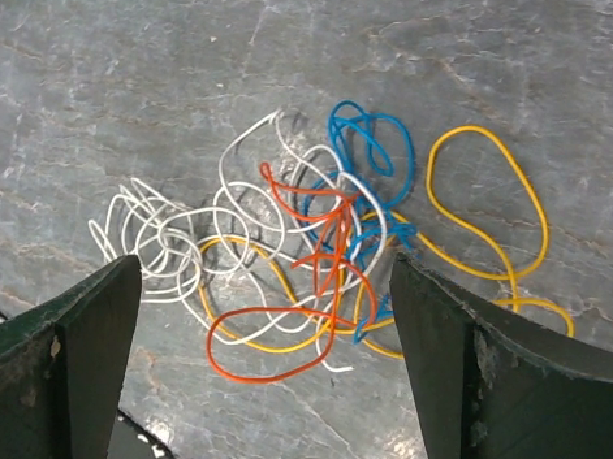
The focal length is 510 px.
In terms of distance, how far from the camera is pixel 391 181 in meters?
0.248

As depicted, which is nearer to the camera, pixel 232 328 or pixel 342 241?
pixel 342 241

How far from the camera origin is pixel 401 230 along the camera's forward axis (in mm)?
233

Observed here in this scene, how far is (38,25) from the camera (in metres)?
0.303

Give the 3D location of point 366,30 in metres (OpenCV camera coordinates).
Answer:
(0.029, -0.098, 0.247)

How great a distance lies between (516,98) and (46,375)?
218 mm

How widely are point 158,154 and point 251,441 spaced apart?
6.56 inches

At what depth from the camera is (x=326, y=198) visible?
257 millimetres

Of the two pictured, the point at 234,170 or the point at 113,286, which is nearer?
the point at 113,286

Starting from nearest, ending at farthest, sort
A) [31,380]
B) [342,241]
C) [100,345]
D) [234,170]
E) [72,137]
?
[31,380], [100,345], [342,241], [234,170], [72,137]

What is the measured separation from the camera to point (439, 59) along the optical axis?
239mm

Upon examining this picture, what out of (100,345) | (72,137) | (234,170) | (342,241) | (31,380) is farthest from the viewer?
(72,137)

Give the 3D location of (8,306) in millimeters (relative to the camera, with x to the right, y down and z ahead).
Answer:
(-195, 51, 321)

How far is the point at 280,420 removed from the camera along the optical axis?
0.271 metres

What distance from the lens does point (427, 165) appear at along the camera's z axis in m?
0.243

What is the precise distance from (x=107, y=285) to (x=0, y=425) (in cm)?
5.0

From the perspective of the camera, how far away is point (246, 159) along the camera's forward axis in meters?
0.269

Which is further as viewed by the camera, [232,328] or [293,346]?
[232,328]

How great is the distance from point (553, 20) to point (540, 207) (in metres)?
0.082

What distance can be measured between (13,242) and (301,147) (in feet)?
0.663

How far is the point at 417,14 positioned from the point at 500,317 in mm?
185

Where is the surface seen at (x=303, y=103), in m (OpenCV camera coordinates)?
(-0.002, -0.065, 0.258)

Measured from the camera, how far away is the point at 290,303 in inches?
10.45
